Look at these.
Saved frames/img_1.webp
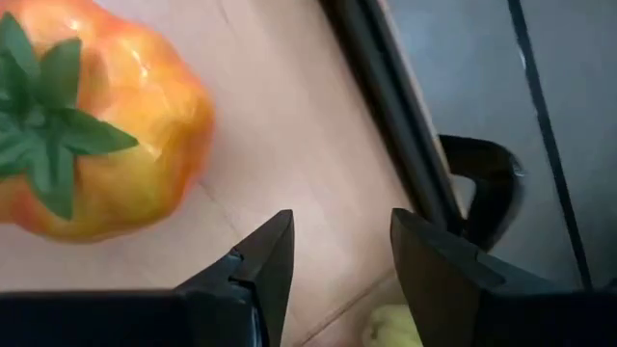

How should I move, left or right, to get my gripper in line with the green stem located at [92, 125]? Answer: left
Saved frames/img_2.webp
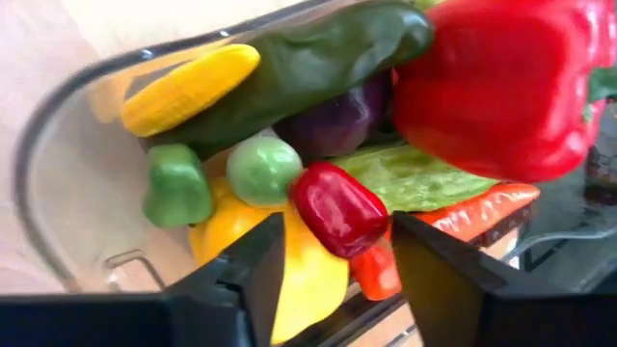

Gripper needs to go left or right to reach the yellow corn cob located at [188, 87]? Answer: left
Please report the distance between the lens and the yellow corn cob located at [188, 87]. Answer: 10.8 cm
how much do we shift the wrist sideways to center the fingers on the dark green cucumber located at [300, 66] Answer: left by 1.3 cm
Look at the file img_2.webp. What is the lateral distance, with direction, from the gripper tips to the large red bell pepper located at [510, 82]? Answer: right by 5.5 cm
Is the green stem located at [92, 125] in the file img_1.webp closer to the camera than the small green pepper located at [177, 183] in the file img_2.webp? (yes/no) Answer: yes
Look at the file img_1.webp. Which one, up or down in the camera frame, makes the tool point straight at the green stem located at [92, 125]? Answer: up
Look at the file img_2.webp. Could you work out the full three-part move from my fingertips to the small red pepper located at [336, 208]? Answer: left by 0.0 cm, up by 0.5 cm and forward by 0.6 cm
